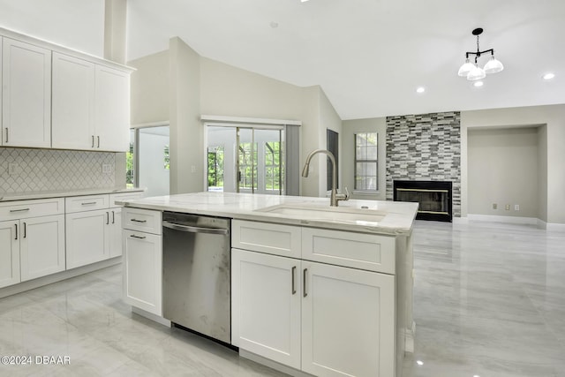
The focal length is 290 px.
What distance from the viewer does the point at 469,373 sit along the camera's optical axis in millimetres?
1644

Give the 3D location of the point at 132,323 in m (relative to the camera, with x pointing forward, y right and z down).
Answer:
(2.21, -1.13, 1.02)

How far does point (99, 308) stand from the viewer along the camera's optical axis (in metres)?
2.44

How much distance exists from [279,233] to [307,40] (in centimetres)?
379

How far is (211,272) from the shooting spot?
1.83 metres

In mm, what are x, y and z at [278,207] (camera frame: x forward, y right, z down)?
(2031, -28, 135)

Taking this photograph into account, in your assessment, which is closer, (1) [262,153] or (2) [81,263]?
(2) [81,263]

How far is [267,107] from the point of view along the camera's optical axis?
570 cm

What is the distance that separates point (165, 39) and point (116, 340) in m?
4.62

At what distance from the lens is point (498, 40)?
402 cm

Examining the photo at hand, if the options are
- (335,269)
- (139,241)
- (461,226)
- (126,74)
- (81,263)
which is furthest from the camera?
(461,226)

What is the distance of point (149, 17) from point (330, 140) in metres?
4.06

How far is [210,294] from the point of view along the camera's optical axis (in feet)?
6.02

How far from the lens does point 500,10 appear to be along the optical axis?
3490 mm

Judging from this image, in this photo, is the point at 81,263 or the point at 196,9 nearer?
the point at 81,263

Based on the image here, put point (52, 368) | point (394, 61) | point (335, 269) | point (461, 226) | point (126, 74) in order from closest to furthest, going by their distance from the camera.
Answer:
point (335, 269), point (52, 368), point (126, 74), point (394, 61), point (461, 226)

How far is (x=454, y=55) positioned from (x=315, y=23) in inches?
88.2

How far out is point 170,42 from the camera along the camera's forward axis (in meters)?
4.81

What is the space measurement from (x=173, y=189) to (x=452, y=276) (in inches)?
162

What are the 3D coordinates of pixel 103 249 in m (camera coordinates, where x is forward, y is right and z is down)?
(3.39, -2.08, 0.71)

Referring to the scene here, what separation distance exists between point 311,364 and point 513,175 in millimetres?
7046

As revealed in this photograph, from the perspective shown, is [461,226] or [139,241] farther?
[461,226]

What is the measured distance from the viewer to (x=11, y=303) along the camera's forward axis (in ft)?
8.37
